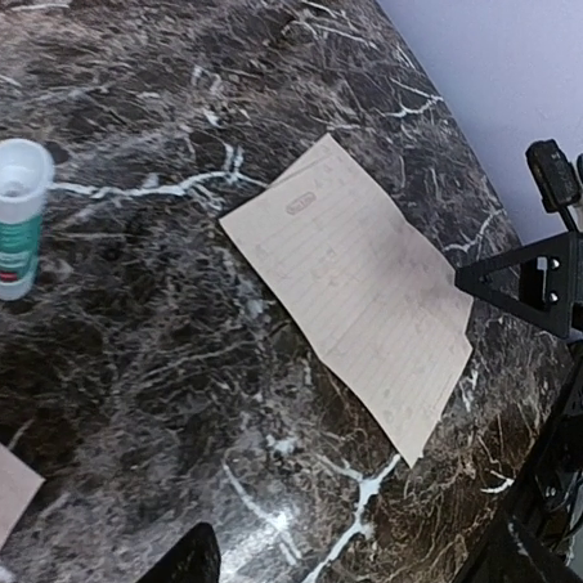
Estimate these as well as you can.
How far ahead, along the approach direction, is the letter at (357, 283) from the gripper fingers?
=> 23.1 centimetres.
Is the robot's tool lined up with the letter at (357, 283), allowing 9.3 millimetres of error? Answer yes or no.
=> No.
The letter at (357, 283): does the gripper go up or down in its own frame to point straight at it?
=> Down.
